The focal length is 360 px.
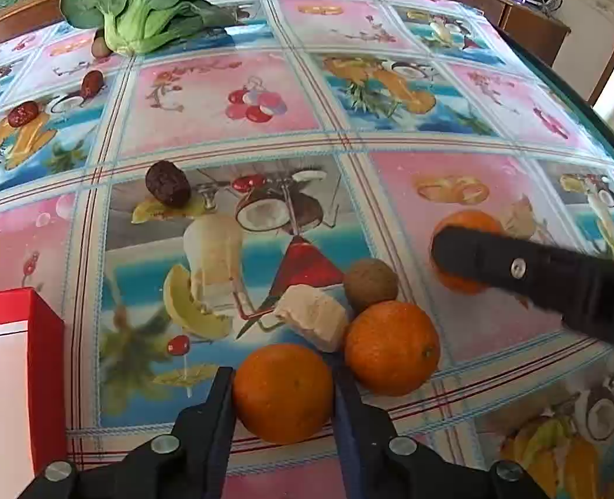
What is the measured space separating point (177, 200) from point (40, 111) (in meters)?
0.192

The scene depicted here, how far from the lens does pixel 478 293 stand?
0.518ft

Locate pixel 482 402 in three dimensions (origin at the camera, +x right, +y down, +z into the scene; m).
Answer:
(0.074, 0.061, 0.127)

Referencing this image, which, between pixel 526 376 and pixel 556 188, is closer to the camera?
pixel 526 376

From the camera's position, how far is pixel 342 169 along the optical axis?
19.3cm

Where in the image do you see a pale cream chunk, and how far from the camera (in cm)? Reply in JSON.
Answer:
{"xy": [313, 315], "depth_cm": 11.9}

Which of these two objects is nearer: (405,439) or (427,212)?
(405,439)

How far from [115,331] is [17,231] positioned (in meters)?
0.097

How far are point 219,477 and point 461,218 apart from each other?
0.430 ft

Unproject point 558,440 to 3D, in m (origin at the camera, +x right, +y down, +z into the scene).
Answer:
(0.118, 0.083, 0.118)

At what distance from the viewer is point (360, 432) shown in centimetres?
8.0

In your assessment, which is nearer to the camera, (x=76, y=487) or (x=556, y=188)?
(x=76, y=487)

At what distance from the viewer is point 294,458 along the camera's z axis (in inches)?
4.32

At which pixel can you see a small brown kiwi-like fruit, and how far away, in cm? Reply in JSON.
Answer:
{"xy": [370, 283], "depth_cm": 13.1}

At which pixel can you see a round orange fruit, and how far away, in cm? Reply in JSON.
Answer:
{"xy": [283, 392], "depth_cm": 9.6}

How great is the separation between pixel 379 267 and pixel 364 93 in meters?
0.166

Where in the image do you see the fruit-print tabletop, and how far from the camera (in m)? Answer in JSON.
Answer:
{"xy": [221, 96], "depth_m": 0.229}

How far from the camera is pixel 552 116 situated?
29.6cm

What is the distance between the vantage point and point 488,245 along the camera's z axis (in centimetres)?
11.1

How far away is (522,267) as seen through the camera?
96mm

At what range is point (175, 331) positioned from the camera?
133 millimetres
